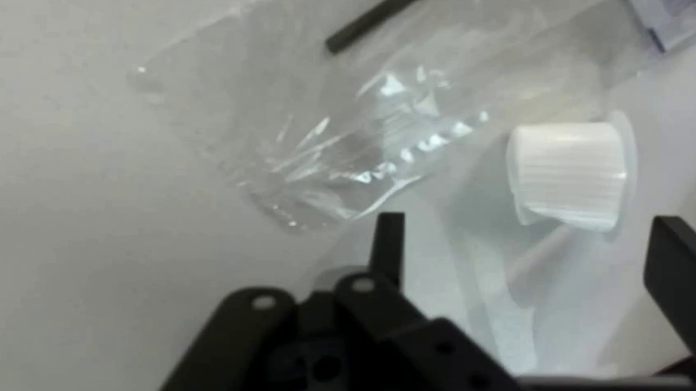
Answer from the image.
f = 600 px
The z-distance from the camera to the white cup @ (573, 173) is 14.2 cm.
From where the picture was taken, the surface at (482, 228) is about 18.6 cm away.
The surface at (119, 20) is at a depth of 13.5 cm.
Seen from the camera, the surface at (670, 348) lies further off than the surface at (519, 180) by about 9.5 cm.
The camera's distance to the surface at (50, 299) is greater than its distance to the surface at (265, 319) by 8.1 cm.
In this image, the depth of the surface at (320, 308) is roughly 12.3 cm.
